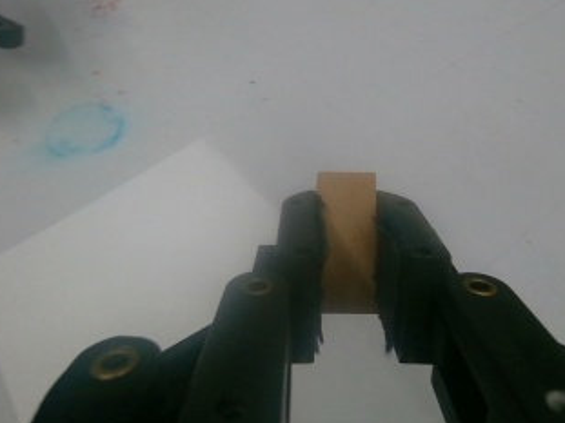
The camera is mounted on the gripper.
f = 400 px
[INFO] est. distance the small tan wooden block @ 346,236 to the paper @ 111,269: 15.5 cm
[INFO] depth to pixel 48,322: 20.1 cm
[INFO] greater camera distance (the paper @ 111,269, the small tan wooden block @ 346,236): The paper
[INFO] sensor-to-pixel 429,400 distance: 17.1 cm
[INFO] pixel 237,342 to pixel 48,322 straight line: 17.9 cm
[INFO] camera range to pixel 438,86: 26.6 cm
